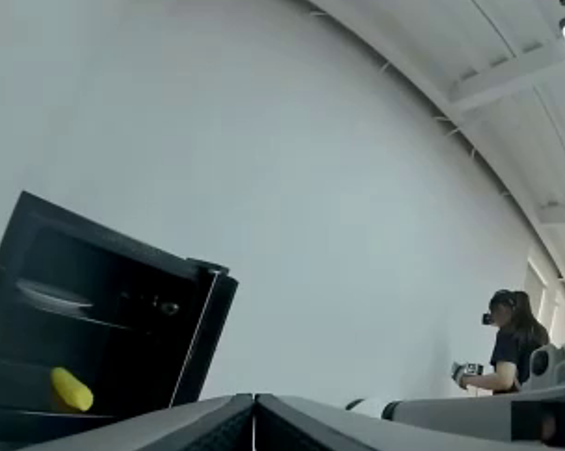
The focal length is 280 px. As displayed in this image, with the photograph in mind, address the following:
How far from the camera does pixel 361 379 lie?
142.5 cm

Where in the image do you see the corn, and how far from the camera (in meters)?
(71, 388), 0.407 meters

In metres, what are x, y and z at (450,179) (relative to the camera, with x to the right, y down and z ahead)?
(1.250, -0.360, 1.963)

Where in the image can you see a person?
[512,336]

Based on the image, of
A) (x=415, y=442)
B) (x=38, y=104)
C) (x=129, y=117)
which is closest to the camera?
(x=415, y=442)

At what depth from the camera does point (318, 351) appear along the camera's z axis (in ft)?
4.33

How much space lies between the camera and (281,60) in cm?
140.7

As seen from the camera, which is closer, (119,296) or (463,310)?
(119,296)

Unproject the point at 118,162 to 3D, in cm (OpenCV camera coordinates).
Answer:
(-64.3, -26.3, 99.5)

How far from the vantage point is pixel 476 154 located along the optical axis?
86.25 inches

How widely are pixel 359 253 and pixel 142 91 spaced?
130.7 centimetres

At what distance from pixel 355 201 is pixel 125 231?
1140 mm

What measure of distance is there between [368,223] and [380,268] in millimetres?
260

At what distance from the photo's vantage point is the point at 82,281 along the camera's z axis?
1.723 feet

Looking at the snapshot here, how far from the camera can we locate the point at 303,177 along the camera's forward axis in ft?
4.51

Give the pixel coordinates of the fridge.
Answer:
[10, 318]

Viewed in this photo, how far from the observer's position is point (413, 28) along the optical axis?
5.132ft

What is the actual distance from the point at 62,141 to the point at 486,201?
9.550 feet

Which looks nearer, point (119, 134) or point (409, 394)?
point (119, 134)

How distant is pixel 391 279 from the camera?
5.184 feet
